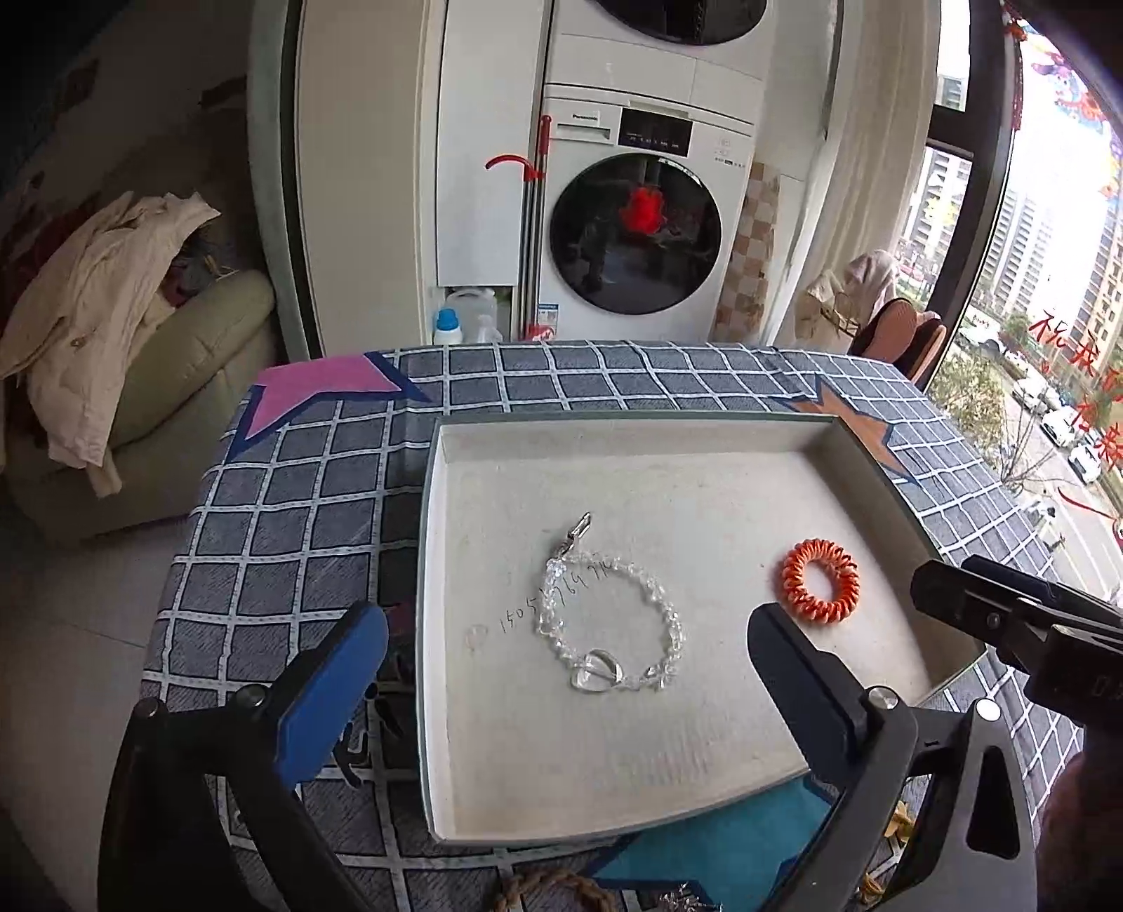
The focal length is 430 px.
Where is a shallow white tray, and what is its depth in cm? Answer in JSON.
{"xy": [707, 501], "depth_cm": 25.3}
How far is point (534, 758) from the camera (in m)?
0.146
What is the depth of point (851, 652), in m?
0.184
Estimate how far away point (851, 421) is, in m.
0.349
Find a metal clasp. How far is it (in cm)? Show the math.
Pixel: (579, 530)
Edges: (555, 558), (590, 515)
Span in pixels = √((590 − 555)² + (558 − 515)²) = 55 px
True span ≈ 3.0 cm
Distance = focal length × true span ÷ span in pixels = 430 × 3.0 ÷ 55 = 23.5 cm
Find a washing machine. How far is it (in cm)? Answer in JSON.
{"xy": [645, 188], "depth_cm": 95.4}
